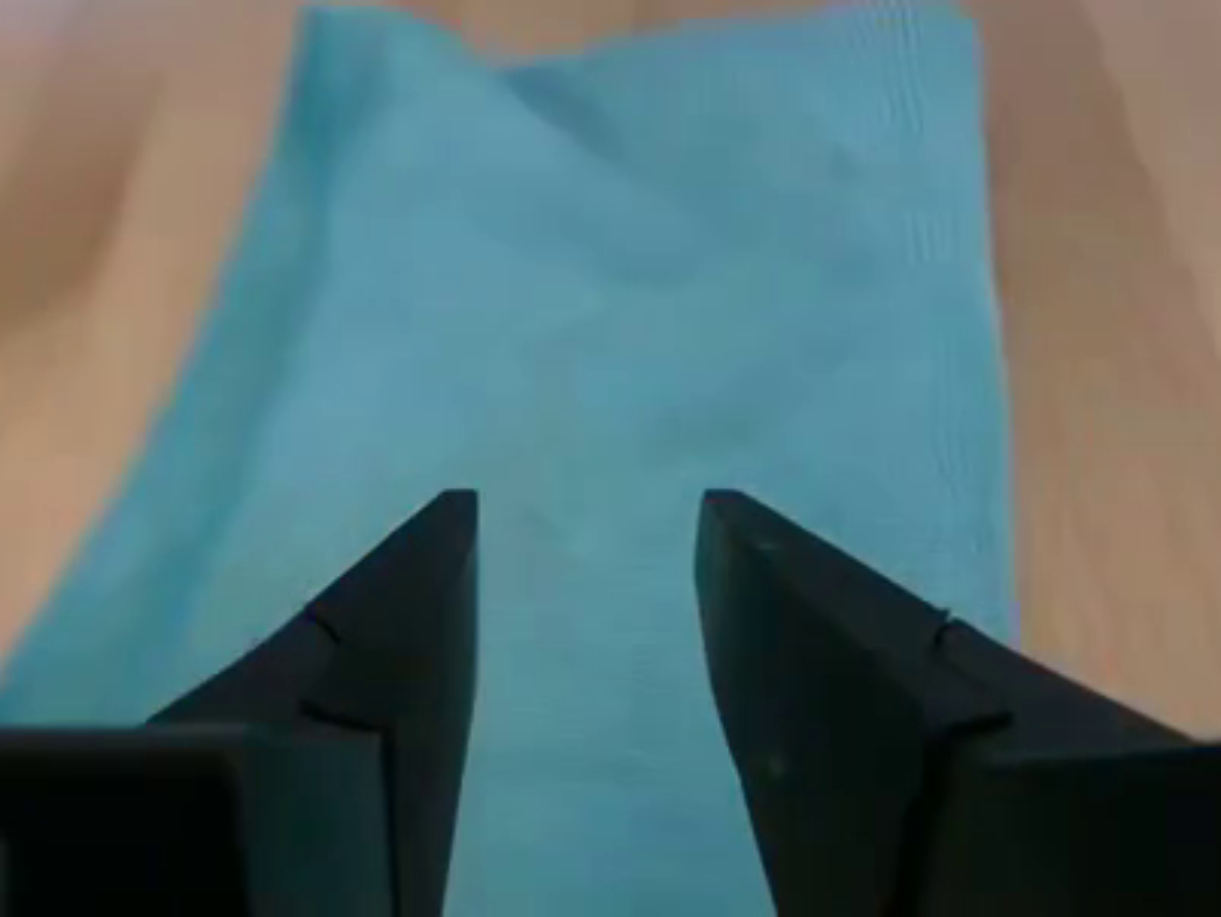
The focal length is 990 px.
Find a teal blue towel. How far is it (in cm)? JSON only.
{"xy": [612, 274], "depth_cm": 20.4}
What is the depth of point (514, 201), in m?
0.218
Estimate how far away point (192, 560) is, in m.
0.194
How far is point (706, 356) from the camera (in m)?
0.191
